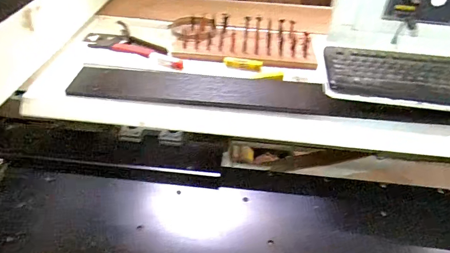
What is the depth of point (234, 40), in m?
0.912
